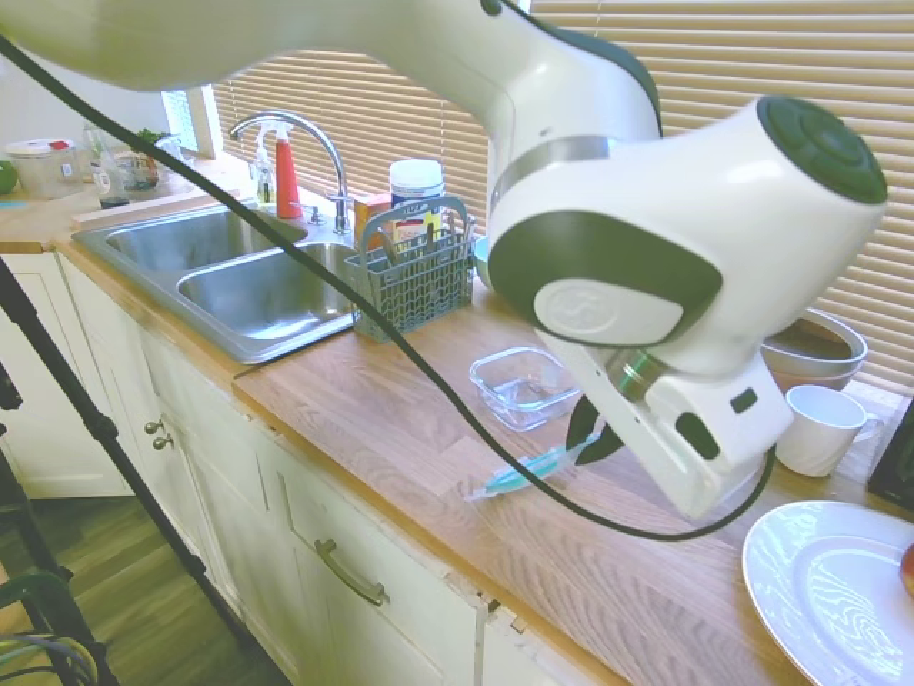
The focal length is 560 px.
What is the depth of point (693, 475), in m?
0.371
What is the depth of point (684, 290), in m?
0.249
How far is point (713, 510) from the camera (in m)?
0.361
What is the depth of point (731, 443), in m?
0.323
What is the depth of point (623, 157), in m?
0.255
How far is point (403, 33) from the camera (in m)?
0.286
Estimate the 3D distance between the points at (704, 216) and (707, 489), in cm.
19.5
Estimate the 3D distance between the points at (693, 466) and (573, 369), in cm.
11.5
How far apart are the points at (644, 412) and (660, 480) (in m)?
0.053
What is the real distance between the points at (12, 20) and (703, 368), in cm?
33.4
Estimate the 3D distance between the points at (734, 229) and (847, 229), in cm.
4.4
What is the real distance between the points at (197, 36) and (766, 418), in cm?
34.5
